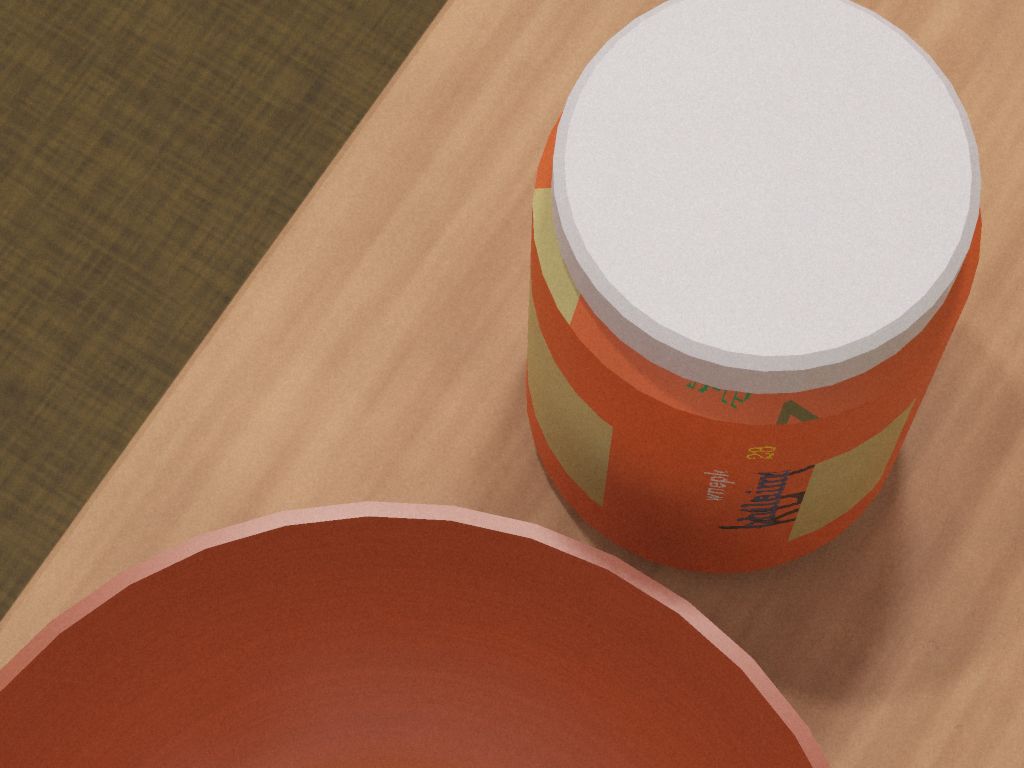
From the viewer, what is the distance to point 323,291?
0.576m

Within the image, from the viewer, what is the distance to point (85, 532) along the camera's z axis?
55.6 cm

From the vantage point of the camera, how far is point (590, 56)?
596 mm

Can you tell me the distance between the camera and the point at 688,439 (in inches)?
18.70

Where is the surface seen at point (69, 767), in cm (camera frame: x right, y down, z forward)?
(-8.5, 7.4, 50.7)

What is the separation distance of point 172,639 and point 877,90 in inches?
6.72

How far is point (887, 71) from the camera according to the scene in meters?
0.464

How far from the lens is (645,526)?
1.737 feet

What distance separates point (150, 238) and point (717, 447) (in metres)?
0.792

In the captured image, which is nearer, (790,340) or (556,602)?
(790,340)

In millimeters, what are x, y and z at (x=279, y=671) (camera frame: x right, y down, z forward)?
(-46, 57, 522)

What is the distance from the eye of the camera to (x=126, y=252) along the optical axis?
1.233 meters

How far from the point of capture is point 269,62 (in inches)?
49.92

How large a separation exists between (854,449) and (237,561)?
0.119m

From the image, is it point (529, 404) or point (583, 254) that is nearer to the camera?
point (583, 254)

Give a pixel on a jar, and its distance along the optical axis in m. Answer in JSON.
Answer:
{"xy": [744, 275], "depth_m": 0.450}

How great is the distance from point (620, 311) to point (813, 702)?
0.131 m

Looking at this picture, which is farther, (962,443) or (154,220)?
(154,220)
